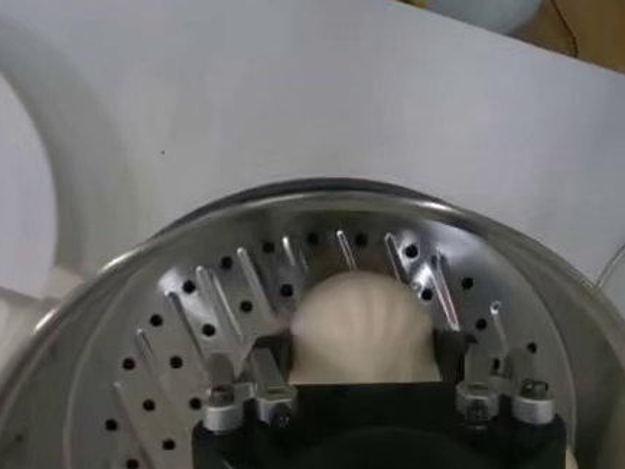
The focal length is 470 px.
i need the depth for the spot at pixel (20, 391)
Approximately 19.6 cm.

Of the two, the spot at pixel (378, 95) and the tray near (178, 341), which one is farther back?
That's the spot at pixel (378, 95).

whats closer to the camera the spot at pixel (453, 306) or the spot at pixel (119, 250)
Pretty sure it's the spot at pixel (453, 306).

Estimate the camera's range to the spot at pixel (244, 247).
Its depth is about 24.4 cm.

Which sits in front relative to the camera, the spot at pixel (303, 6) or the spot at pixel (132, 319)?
Going with the spot at pixel (132, 319).

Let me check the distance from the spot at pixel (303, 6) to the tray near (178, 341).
About 26.4 cm.

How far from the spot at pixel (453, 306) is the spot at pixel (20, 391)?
I'd say 20.7 cm.

